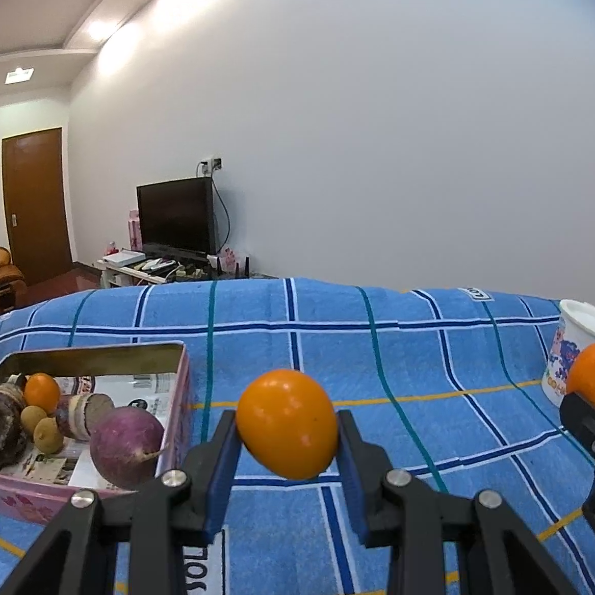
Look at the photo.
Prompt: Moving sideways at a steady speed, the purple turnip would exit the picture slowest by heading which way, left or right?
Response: Right.

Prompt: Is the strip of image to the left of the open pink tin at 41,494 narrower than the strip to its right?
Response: Yes.

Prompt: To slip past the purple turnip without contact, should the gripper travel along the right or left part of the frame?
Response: Right.

